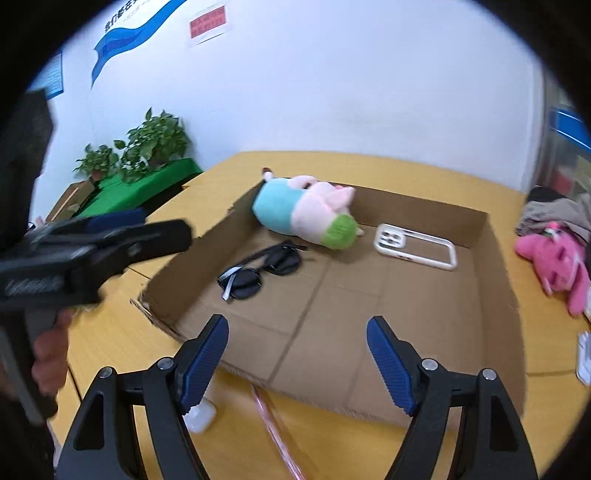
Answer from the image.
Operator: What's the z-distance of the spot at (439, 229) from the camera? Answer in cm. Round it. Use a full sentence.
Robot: The spot at (439, 229) is at a depth of 35 cm.
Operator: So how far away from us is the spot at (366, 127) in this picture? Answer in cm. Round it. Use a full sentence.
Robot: The distance from the camera to the spot at (366, 127) is 73 cm.
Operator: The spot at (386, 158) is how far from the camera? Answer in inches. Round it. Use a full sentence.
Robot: The spot at (386, 158) lies at roughly 30 in from the camera.
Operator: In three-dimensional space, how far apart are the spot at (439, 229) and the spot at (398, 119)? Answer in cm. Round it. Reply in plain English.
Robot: Straight-line distance, the spot at (439, 229) to the spot at (398, 119): 55 cm.
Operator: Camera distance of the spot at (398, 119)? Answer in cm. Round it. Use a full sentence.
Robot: From the viewpoint of this photo, the spot at (398, 119) is 66 cm away.
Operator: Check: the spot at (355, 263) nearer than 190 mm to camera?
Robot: No
